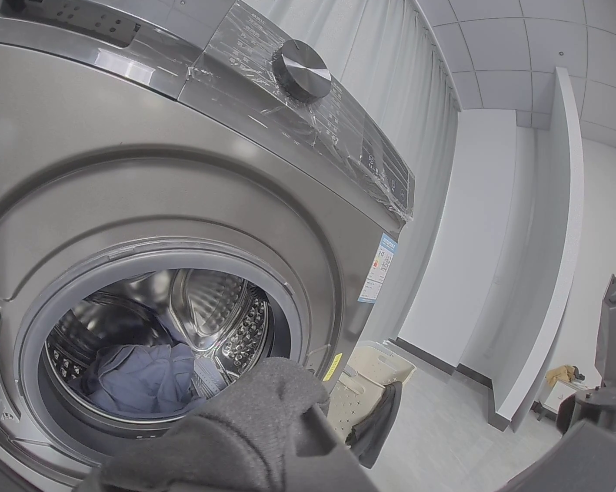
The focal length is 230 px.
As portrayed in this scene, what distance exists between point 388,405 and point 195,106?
2.607 feet

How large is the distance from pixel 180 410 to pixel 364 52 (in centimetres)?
158.7

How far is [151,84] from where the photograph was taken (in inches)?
4.11

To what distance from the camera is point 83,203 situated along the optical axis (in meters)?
0.103

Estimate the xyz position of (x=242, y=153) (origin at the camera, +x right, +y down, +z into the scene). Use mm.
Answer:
(-49, -72, 162)

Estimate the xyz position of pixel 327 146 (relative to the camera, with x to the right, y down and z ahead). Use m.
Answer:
(0.021, -0.096, 0.212)

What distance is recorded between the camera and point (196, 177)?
15.3cm

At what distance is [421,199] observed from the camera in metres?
1.821

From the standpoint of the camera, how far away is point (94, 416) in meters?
0.164

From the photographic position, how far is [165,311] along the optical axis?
408 mm

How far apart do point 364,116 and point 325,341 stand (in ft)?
1.022

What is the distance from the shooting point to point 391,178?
309mm

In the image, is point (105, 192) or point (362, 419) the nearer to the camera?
point (105, 192)

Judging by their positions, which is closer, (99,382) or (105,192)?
(105,192)

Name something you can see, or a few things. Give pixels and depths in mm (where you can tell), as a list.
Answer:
- bunched cloth (234,441)
- drum (199,320): 498 mm

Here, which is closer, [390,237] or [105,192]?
[105,192]

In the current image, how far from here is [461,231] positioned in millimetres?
2147

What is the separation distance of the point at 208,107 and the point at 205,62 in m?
0.033
